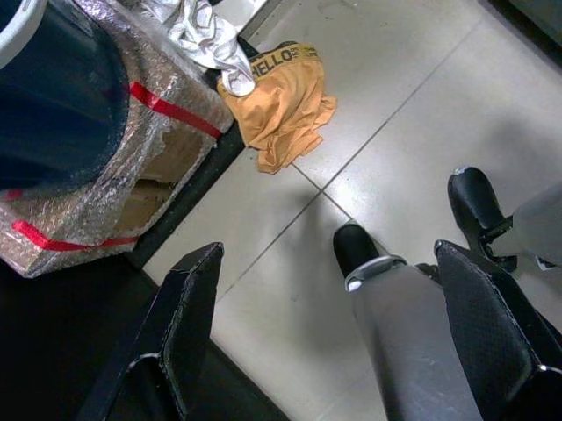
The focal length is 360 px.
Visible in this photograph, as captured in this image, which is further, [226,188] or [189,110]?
[226,188]

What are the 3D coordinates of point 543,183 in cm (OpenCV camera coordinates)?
(44.0, -5.4, 59.2)

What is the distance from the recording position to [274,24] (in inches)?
24.39

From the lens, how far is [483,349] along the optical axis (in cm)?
8.0

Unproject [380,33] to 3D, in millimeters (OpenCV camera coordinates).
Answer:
(168, -314, 604)

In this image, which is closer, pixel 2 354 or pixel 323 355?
pixel 2 354

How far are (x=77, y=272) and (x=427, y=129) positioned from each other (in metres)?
0.62

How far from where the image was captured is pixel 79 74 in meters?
0.32

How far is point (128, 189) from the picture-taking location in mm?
440

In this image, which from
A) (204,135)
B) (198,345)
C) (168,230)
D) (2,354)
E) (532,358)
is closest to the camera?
(532,358)

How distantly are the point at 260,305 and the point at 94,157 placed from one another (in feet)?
1.30

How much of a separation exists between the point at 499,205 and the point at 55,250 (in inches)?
26.29

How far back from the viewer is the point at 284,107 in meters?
0.58

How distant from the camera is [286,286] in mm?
654

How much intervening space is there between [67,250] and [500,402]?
49.3cm

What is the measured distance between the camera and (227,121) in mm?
574

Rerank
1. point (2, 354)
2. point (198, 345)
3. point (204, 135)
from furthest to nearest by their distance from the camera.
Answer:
point (204, 135) > point (2, 354) > point (198, 345)

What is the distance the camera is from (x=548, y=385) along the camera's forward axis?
0.07 metres

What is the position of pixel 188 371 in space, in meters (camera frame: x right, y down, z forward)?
(-0.021, 0.034, 0.078)

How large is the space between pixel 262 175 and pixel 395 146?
0.793ft

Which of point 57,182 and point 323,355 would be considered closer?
point 57,182

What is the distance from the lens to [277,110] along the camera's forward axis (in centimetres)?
57.9

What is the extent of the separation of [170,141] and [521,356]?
46.3 centimetres
